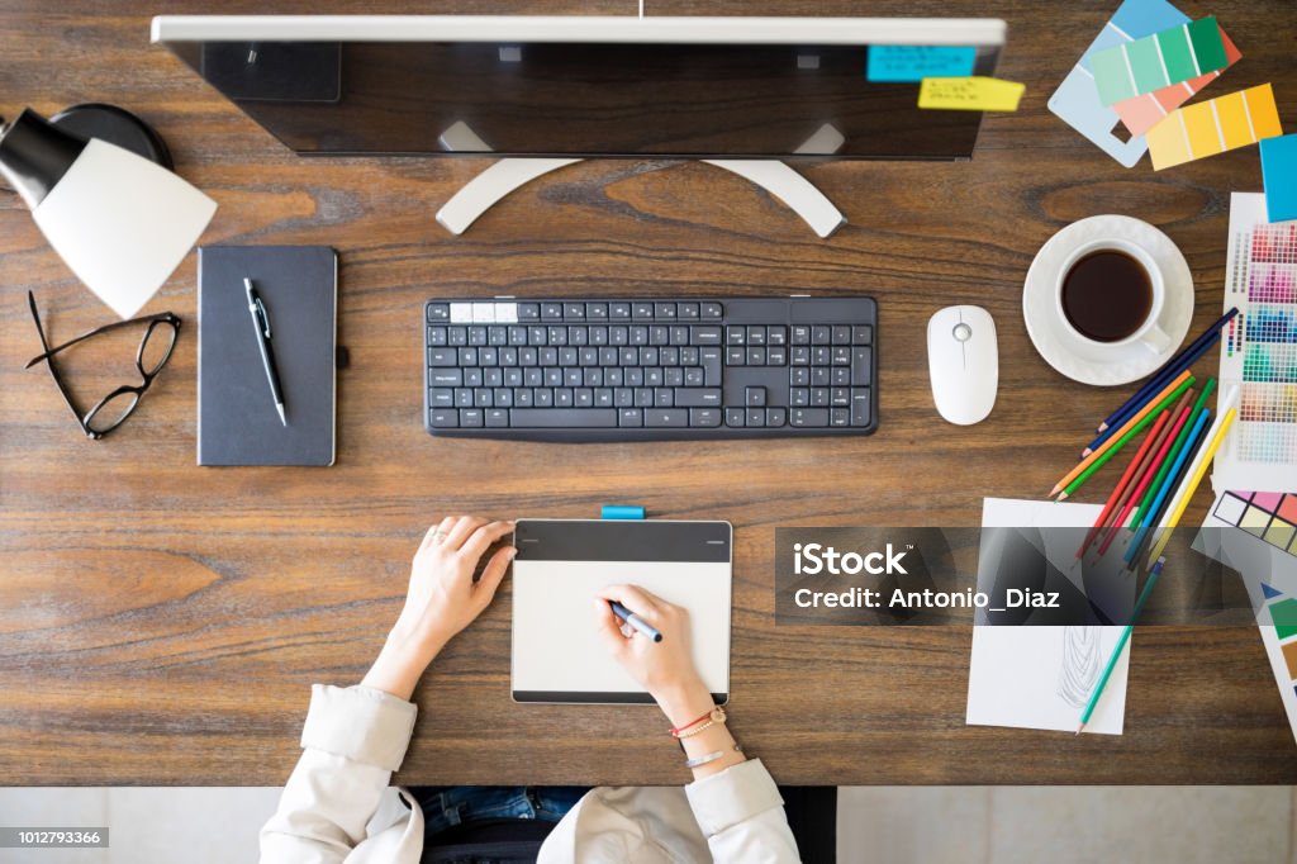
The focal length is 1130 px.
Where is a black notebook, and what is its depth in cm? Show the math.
Pixel: (240, 356)
Opposite edges: (264, 463), (269, 247)
Size in the image = √((269 − 264)² + (463 − 247)²) = 216 px
Actual size ≈ 20.4 cm
Distance = focal length × actual size / size in the image = 1130 × 20.4 / 216 = 106.7 cm
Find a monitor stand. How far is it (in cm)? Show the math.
Pixel: (535, 169)
Opposite edges: (456, 193), (846, 219)
Size in the image = √((846 − 456)² + (219 − 193)²) = 391 px
Actual size ≈ 36.8 cm
Distance = focal length × actual size / size in the image = 1130 × 36.8 / 391 = 106.4 cm
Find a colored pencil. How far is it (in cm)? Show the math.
Pixel: (1198, 468)
Opposite edges: (1153, 556), (1238, 388)
Size in the image = √((1238 − 1153)² + (556 − 388)²) = 188 px
Actual size ≈ 17.7 cm
Distance = focal length × actual size / size in the image = 1130 × 17.7 / 188 = 106.4 cm
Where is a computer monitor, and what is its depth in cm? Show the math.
Pixel: (582, 88)
Opposite edges: (153, 36), (989, 74)
Size in the image = √((989 − 153)² + (74 − 36)²) = 837 px
Actual size ≈ 67.0 cm
Distance = focal length × actual size / size in the image = 1130 × 67.0 / 837 = 90.5 cm
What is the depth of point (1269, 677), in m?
1.06
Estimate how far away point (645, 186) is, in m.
1.07
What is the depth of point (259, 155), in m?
1.07
